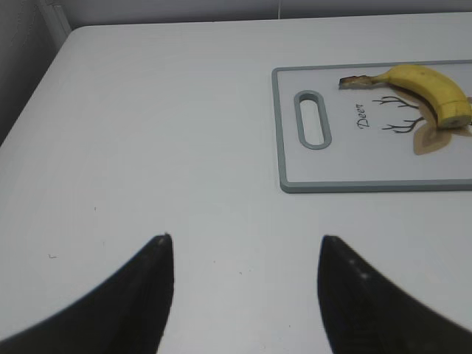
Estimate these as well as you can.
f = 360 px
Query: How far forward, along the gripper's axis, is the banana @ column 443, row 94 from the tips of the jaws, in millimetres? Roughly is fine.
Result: 350 millimetres.
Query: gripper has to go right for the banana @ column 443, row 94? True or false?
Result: True.
